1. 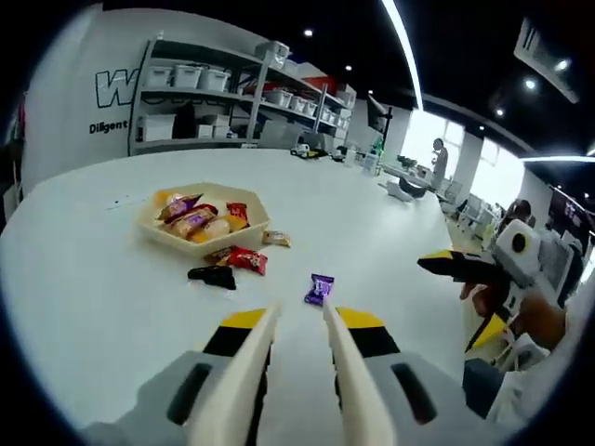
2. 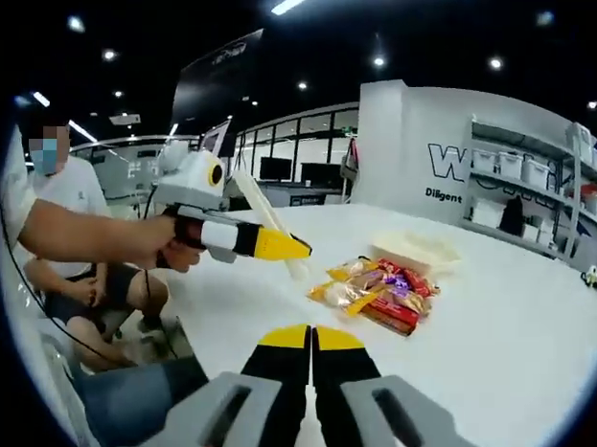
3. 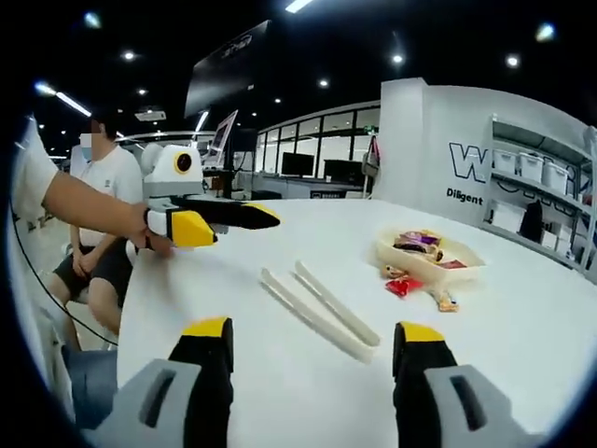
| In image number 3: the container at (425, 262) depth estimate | 21.1 cm |
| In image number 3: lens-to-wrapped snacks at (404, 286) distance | 19.9 cm |
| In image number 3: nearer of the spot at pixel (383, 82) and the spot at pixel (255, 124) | The spot at pixel (383, 82) |
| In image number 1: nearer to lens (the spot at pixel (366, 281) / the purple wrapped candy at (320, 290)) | The purple wrapped candy at (320, 290) |
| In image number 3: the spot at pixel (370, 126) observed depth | 315.7 cm |
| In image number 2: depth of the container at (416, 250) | 41.6 cm |
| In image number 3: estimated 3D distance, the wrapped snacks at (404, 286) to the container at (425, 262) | 4.3 cm |
